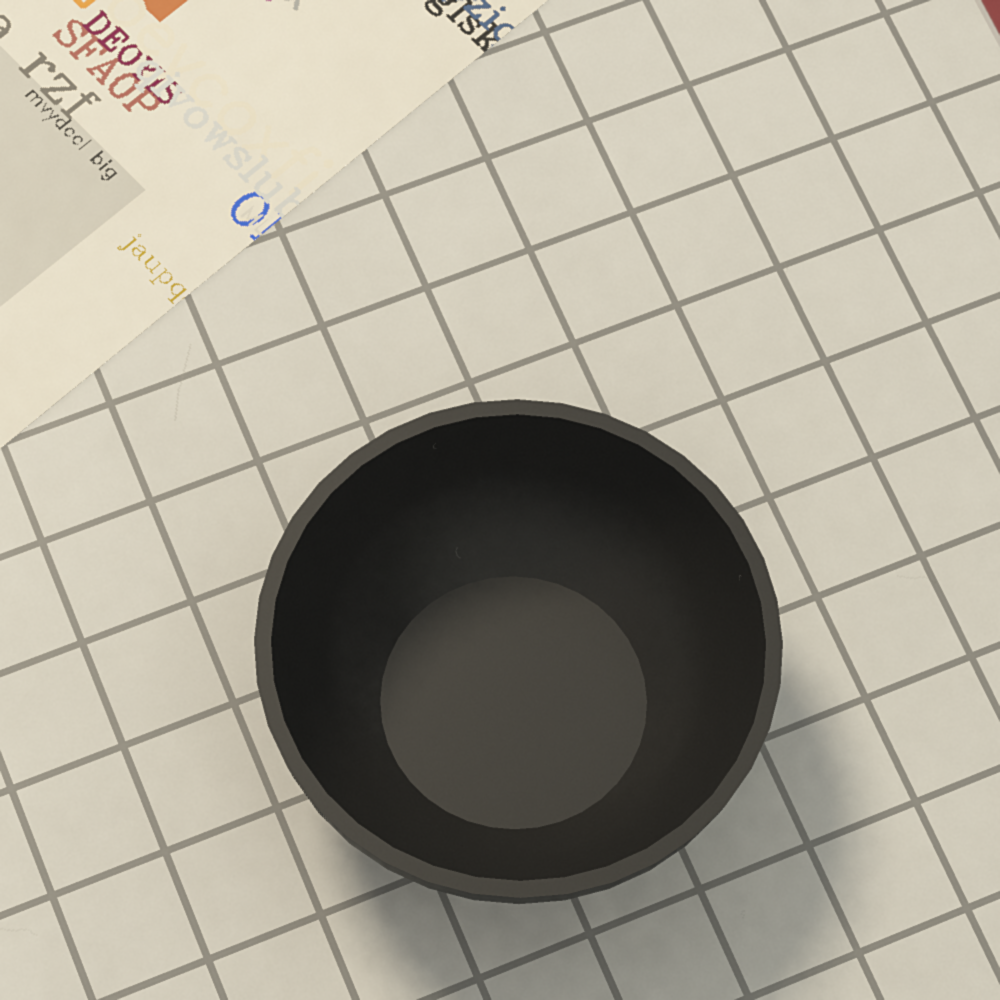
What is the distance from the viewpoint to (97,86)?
0.70 m

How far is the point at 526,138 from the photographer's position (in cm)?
70.3

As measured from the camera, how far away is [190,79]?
70.6 cm

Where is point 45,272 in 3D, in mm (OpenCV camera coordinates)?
(-89, -45, 689)

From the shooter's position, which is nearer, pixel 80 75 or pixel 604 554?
pixel 604 554

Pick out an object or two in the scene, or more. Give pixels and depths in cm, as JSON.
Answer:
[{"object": "bowl", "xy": [518, 650], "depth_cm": 65.7}]

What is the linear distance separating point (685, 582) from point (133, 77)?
157mm

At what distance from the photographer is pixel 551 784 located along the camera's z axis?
0.65 meters

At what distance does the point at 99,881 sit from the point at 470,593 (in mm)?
87

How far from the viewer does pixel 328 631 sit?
64.7 centimetres

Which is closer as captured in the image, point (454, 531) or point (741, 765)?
point (741, 765)

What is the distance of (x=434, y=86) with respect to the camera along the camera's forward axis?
0.71 metres

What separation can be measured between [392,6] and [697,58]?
6.3cm

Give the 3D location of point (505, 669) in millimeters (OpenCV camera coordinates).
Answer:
(1, 32, 656)

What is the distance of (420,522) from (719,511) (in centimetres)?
5.9

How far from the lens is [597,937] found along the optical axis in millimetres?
641

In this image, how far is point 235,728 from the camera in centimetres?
65.5
